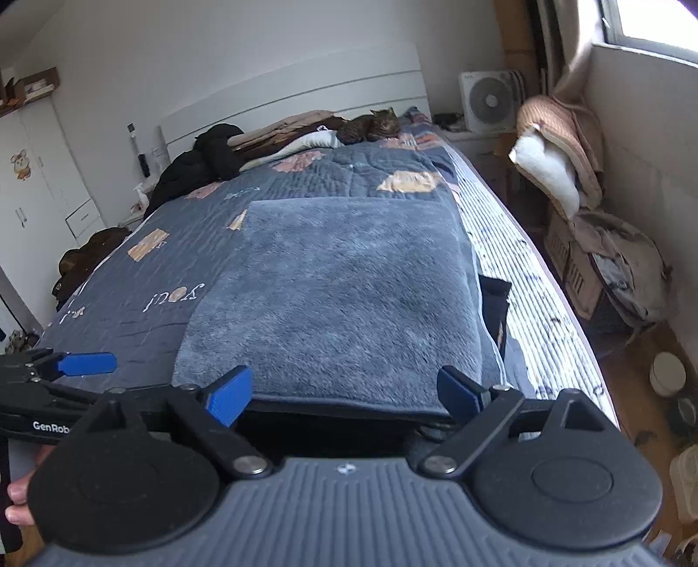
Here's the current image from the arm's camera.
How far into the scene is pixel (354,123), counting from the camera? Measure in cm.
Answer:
Looking through the camera, pixel (354,123) is about 150.7 centimeters away.
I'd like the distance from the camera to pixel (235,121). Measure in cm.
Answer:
Pixel (235,121) appears at a camera distance of 171.3 centimeters.
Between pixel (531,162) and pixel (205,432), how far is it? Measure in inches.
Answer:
A string stretched from pixel (205,432) to pixel (531,162) would measure 39.8 inches.
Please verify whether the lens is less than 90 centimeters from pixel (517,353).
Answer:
Yes
